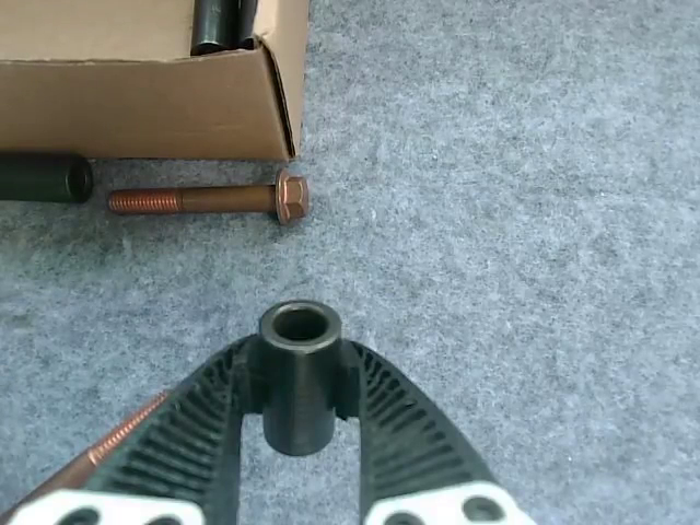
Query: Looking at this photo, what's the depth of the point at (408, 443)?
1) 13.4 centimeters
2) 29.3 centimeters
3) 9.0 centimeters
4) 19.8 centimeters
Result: 3
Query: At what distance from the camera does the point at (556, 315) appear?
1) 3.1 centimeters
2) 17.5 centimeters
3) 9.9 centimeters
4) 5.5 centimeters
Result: 2
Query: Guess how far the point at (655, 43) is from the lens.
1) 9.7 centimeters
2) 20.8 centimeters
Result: 2
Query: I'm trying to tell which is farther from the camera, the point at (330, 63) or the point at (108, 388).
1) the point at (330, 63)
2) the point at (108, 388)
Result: 1
